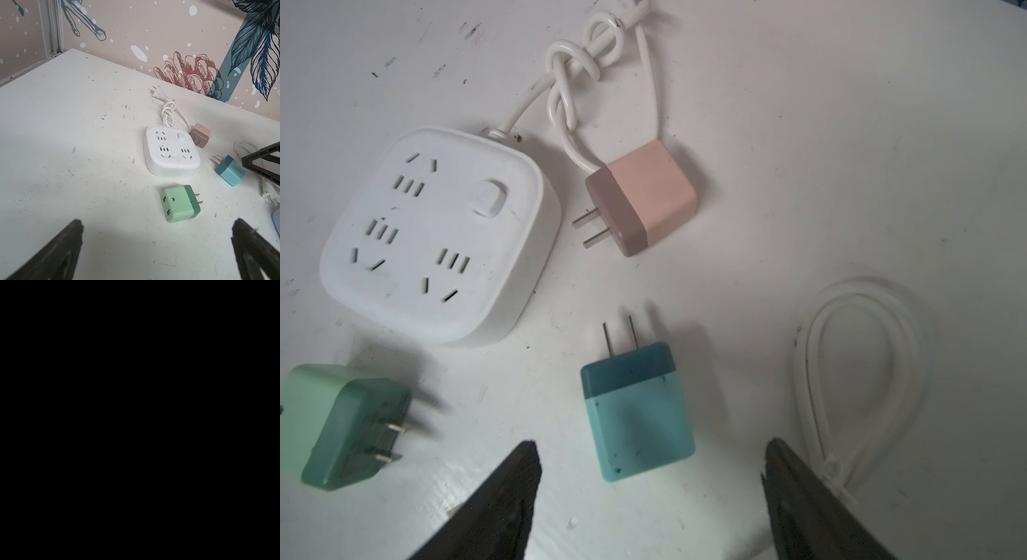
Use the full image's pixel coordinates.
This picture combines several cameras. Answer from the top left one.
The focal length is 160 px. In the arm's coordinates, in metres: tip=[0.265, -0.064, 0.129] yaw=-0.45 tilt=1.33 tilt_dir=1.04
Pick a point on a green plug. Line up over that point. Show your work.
Green plug: at (179, 206)
Spot straight below the gripper: (121, 273)
Error right in the image ≈ 0.065 m
Error up in the image ≈ 0.066 m
Image right, in the arm's axes = (cos(yaw), sin(yaw)) = (cos(-0.45), sin(-0.45)) = (0.900, -0.435)
Image up, in the arm's axes = (-sin(yaw), cos(yaw)) = (0.435, 0.900)
Move = error right × image right + error up × image up = 0.065 × (0.900, -0.435) + 0.066 × (0.435, 0.900) = (0.087, 0.031) m
Goal = tip + move = (0.265, -0.064) + (0.087, 0.031) = (0.352, -0.033) m
Length of the move = √(0.087² + 0.031²) = 0.092 m
Lined up before moving (within 0.02 m)? 0.092 ≥ 0.02, so no
